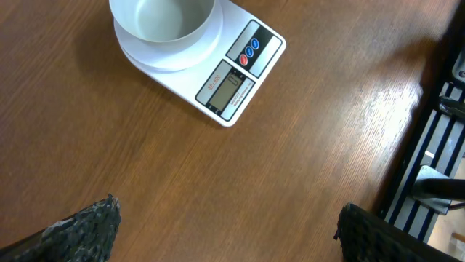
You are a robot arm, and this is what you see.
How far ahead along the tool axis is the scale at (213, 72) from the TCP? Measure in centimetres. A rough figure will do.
25 centimetres.
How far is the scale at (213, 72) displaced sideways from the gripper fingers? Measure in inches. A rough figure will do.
1 inch to the left.
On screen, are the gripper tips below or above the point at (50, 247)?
In the photo, the gripper tips are above the point at (50, 247).
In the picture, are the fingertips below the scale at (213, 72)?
Yes.
